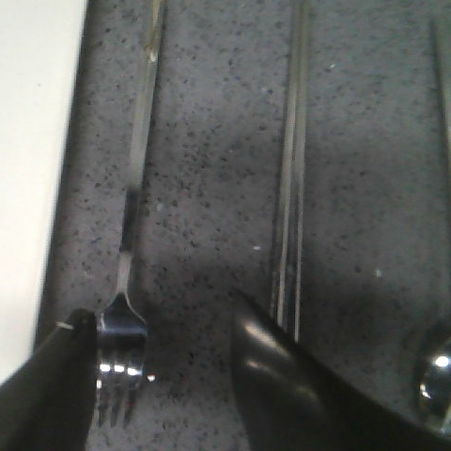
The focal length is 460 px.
### how much to move the arm left or right and up or down so it lines up with the spoon at (440, 372)
Answer in millimetres. Positive means right and up.
(+115, -60)

### The gripper needs to line up with the fork at (132, 207); what side-to-side move does that take in millimetres? Count right as positive.
-14

### How much further along its pointing direction must the tool tip go to reach the level of the spoon at (440, 372) in millimetres?
63

